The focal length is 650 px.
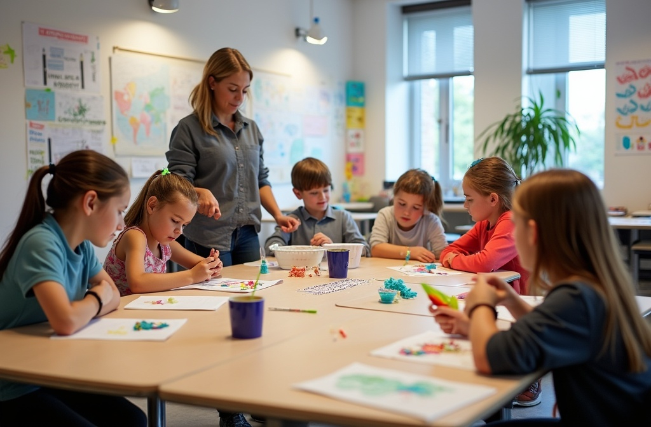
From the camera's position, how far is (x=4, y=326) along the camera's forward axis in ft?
5.32

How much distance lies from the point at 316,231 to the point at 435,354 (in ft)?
6.08

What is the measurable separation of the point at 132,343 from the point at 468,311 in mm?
730

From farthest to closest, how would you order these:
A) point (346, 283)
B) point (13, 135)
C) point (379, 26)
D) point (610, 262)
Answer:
point (379, 26) > point (13, 135) > point (346, 283) > point (610, 262)

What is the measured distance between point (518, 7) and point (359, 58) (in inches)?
67.3

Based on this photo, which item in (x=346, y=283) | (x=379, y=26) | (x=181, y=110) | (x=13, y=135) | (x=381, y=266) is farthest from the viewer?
(x=379, y=26)

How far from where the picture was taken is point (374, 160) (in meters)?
6.92

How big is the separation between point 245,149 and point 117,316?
1.38 m

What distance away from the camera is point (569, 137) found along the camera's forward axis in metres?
5.84

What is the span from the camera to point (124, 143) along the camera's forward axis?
14.7ft

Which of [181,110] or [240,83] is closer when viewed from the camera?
[240,83]

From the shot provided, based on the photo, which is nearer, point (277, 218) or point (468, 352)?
point (468, 352)

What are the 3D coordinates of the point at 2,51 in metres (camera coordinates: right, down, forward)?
(-1.85, -0.93, 3.75)

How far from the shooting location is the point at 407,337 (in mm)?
1468

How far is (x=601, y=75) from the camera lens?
20.1 ft

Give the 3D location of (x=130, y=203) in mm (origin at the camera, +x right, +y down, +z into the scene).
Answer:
(-1323, -67, 4445)

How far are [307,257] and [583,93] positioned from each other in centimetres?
467

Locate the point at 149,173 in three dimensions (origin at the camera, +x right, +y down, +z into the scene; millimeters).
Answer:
(-1256, -284, 4680)

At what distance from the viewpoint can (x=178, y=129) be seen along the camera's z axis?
9.14ft

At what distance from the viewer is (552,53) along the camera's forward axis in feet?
20.4

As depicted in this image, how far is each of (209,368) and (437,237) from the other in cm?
204

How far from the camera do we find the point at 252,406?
104 cm

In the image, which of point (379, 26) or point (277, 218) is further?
point (379, 26)
